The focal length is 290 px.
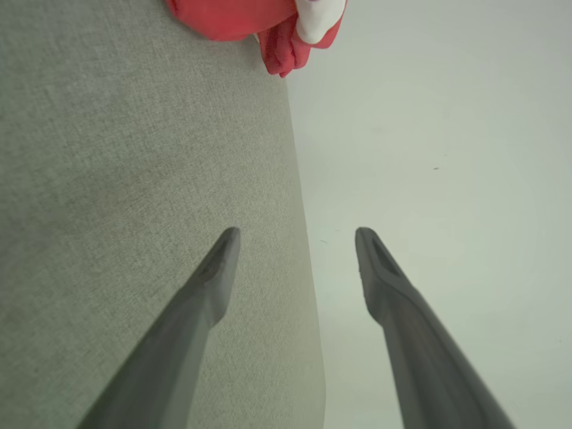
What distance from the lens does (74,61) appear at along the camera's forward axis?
103 millimetres

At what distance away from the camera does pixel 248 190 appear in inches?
8.88

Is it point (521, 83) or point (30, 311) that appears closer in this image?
point (30, 311)

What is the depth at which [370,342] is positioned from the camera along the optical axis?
828 millimetres

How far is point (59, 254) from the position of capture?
0.103 m

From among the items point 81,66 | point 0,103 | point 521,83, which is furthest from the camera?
point 521,83

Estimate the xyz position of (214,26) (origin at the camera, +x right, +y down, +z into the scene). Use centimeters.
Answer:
(-3.8, -9.9, 15.0)

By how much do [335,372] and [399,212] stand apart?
0.598m

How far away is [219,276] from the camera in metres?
0.084

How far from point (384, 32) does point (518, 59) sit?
22.0 cm

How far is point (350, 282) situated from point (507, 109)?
48.7 centimetres

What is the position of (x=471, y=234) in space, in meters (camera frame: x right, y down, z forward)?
(0.393, 0.043, 0.608)

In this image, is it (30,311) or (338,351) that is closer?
(30,311)

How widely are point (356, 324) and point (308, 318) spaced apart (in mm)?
437

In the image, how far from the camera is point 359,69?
0.495 meters

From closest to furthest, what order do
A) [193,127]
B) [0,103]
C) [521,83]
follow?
1. [0,103]
2. [193,127]
3. [521,83]

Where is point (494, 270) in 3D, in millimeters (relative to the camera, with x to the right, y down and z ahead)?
(470, 127, 642)

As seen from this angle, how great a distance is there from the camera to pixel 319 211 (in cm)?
65.2

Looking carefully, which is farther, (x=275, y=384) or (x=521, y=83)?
(x=521, y=83)

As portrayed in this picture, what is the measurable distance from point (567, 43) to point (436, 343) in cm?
61.8

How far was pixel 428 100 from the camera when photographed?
49.8cm

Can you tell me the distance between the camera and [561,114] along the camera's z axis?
0.468 metres

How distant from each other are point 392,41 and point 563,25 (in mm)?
259
